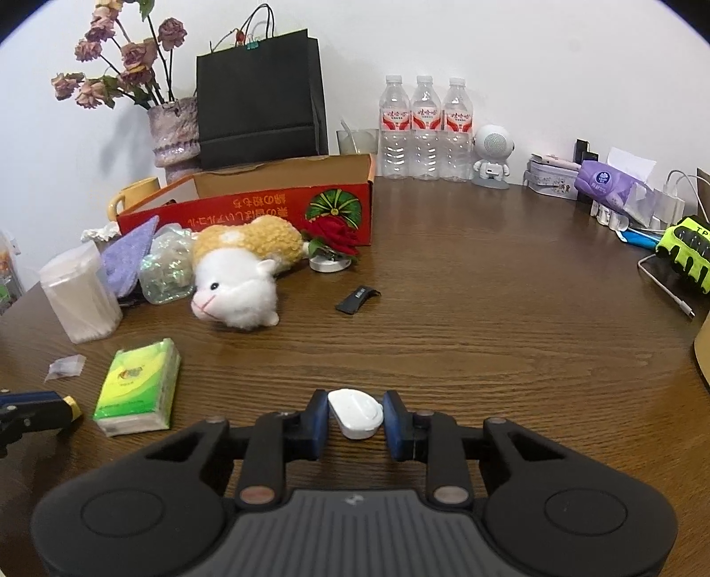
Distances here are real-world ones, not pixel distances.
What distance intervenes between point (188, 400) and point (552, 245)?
0.41 meters

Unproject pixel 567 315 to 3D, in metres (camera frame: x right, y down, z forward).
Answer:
(0.176, -0.003, 0.235)

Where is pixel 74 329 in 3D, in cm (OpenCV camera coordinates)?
(-26.5, 0.9, 22.7)

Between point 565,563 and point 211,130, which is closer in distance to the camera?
point 565,563

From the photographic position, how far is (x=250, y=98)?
504mm

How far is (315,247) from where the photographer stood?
28.0 cm

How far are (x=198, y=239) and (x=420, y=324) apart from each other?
19.8 cm

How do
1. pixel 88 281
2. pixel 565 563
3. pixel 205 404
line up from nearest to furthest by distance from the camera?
pixel 565 563 < pixel 205 404 < pixel 88 281

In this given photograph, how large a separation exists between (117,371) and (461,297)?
0.27 metres

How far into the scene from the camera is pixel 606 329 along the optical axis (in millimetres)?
216

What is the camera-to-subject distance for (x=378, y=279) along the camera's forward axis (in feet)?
0.95

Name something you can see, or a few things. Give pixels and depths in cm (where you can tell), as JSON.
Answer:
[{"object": "purple tissue pack", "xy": [610, 186], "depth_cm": 39.2}, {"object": "black clip", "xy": [357, 297], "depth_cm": 25.6}, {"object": "green glove", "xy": [686, 253]}]

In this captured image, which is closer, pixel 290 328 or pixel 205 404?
pixel 205 404

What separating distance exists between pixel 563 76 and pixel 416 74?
13.14 inches

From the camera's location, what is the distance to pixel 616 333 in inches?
8.28

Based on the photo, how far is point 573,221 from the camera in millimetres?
436

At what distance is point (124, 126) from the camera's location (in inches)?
24.87

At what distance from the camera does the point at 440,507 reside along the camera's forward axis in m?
0.05
